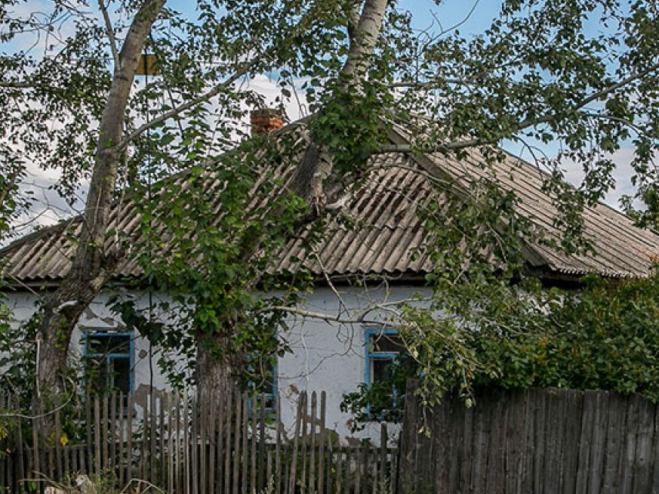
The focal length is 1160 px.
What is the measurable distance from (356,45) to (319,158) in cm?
128

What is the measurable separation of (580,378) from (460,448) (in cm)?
129

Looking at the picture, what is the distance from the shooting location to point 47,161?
52.6ft

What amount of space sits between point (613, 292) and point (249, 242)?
4365 millimetres

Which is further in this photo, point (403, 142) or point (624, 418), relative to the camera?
point (403, 142)

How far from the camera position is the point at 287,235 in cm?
1192

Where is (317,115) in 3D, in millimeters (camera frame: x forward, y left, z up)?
(11486, 119, 1318)

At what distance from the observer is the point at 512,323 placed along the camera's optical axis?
37.4ft

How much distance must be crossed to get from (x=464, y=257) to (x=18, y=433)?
495 cm

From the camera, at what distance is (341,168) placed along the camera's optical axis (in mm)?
11812

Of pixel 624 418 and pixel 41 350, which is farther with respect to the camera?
pixel 41 350

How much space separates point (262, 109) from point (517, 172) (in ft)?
28.6

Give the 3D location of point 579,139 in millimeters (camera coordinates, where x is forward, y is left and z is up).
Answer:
(11324, -2438, 1051)

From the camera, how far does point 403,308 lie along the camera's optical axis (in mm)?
11081

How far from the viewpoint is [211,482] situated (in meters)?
11.4

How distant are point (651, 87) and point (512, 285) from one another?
3252 mm

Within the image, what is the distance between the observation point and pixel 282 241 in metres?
11.8

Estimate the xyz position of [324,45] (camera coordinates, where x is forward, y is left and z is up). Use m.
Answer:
(11.68, 0.05, 2.05)

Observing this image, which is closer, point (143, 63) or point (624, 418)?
point (624, 418)

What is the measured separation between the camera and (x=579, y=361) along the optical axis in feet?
35.4

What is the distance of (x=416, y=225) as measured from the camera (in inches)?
621
